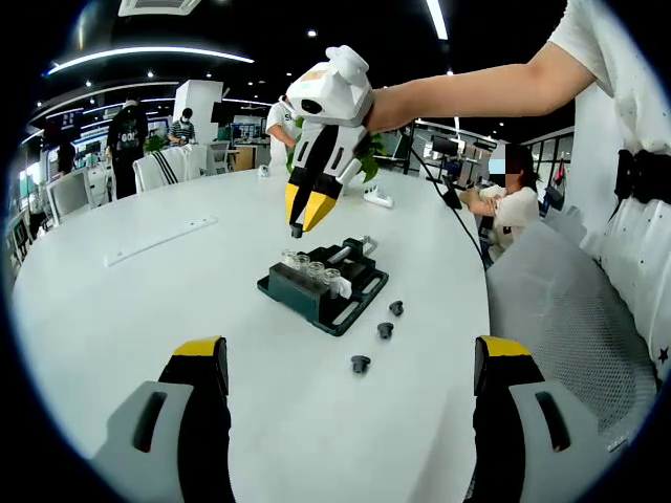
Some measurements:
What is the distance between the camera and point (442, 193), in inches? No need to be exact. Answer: It's 43 in away.
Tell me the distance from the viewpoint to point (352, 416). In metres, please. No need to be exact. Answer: 0.15 m or so.
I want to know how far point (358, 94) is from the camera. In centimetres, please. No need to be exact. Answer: Point (358, 94) sits about 17 cm away.
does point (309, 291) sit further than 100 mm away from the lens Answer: Yes.
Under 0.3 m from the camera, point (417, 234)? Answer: No.
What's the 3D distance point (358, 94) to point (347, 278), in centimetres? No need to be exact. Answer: ~21 cm
